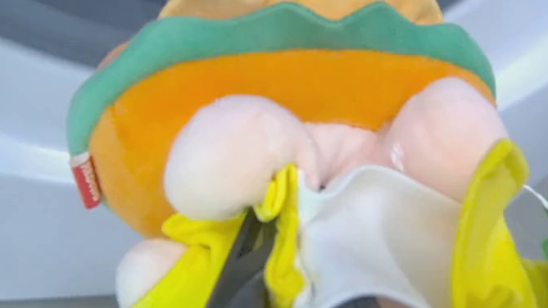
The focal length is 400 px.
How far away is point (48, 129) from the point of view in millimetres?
242

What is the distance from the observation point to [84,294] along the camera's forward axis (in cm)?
40.8

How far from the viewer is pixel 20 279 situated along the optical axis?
36.3cm

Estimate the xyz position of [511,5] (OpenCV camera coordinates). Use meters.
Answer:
(0.126, -0.080, 0.207)

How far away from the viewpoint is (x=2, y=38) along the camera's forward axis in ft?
0.637

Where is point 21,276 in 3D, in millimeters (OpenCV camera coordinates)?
(-223, 109, 357)

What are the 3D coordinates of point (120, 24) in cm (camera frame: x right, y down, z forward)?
(-7.6, -6.4, 20.6)

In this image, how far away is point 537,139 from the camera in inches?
10.86

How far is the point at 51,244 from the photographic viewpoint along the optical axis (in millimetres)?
316

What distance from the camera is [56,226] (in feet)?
0.966

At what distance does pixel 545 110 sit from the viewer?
0.248 metres

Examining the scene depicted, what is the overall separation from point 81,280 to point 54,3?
276mm

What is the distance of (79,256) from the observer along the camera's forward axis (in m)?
0.338
